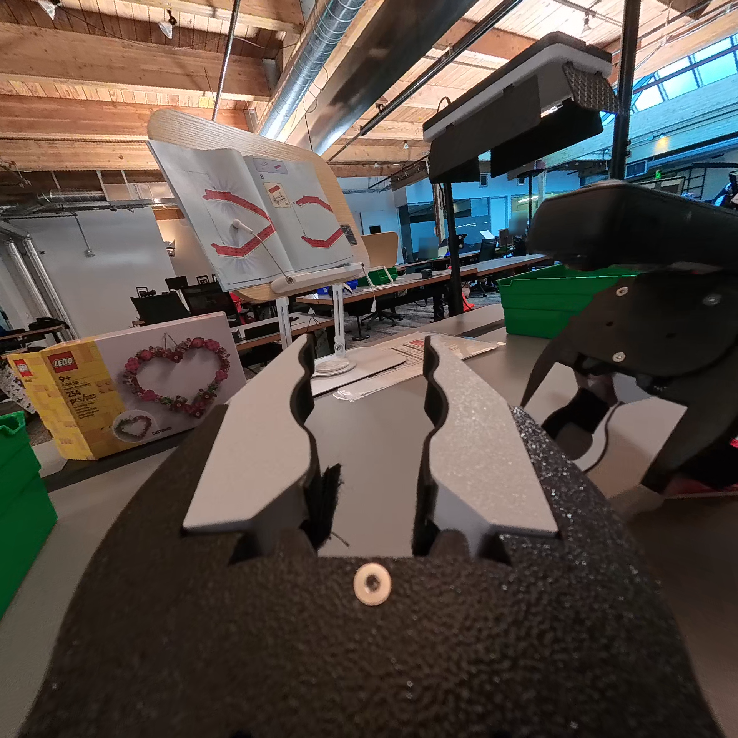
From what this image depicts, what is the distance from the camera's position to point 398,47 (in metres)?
2.481

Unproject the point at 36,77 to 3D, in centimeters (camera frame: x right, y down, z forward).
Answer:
(-310.5, -272.1, 289.0)

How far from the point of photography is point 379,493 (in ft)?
0.811

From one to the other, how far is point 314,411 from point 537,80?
0.594m

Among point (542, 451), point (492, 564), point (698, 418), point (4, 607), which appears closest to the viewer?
point (492, 564)

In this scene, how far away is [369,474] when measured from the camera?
27.0 cm

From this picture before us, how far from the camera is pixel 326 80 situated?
3.364 m

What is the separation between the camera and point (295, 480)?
7.0cm

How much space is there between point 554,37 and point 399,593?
0.682 metres

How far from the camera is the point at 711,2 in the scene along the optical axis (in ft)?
12.116

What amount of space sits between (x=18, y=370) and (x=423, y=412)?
0.463 m

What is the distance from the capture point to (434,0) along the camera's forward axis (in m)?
2.097

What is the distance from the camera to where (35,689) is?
155mm

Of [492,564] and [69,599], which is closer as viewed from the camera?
[492,564]

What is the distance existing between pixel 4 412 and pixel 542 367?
18.295ft

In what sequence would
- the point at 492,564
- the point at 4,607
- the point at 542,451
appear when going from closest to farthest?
the point at 492,564
the point at 542,451
the point at 4,607

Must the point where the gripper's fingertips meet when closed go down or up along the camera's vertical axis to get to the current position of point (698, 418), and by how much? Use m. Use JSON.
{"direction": "down", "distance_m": 0.036}

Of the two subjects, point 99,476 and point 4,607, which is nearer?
point 4,607

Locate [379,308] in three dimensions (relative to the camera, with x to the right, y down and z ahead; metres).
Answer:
(0.070, -0.401, 2.052)

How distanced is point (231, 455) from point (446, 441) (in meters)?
0.054

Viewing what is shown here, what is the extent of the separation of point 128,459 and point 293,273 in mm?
308

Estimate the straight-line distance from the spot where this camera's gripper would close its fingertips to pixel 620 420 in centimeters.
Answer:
13.5

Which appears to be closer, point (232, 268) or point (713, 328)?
point (713, 328)

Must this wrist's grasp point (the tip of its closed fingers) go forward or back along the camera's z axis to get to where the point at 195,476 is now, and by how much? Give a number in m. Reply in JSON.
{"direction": "back", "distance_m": 0.081}

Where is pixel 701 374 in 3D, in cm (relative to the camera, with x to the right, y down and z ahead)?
(14.9, 0.3, 13.9)

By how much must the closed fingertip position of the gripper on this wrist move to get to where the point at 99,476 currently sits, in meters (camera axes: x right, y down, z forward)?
(-0.297, 0.133, 0.189)

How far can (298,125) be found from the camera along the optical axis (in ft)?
13.850
